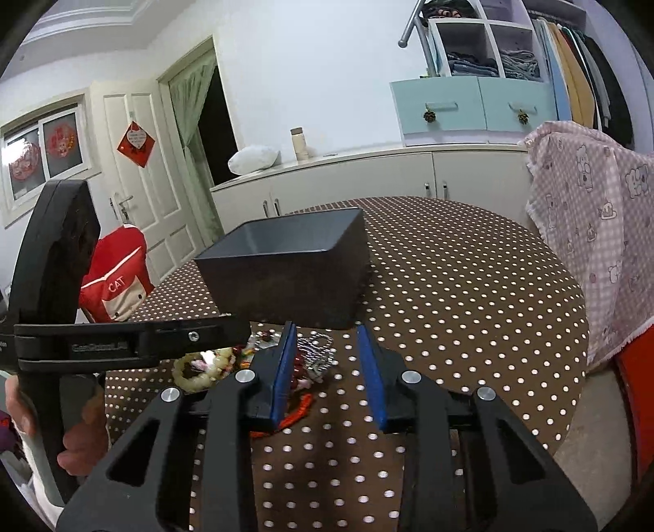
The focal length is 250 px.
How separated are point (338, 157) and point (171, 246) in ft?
5.341

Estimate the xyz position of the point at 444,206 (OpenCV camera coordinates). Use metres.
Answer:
(0.198, -0.102, 0.384)

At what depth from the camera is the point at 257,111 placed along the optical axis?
142.3 centimetres

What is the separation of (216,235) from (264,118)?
1.384 meters

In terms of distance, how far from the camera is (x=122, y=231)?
0.802 metres

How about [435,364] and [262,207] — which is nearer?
[435,364]

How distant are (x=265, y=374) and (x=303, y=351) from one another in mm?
96

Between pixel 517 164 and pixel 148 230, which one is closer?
pixel 517 164

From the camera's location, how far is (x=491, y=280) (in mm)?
194

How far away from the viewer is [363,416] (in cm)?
12.4

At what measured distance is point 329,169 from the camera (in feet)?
3.286

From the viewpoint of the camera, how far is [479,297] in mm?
180

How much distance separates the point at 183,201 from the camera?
200.5 cm

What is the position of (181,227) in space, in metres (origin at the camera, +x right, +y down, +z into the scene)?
(-1.288, -0.347, 1.962)

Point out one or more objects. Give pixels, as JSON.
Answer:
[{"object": "silver chain", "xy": [321, 356]}, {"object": "red cord", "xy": [294, 413]}]

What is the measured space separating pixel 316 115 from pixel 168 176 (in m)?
1.407

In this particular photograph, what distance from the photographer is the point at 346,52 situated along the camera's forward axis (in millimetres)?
1051

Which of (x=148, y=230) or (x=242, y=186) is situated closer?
(x=242, y=186)
